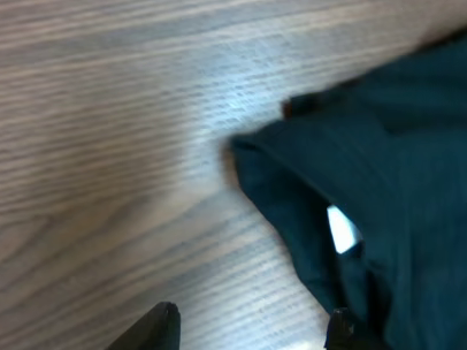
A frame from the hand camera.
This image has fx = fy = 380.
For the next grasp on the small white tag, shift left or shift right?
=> right
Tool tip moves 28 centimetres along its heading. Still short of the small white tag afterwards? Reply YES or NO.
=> NO
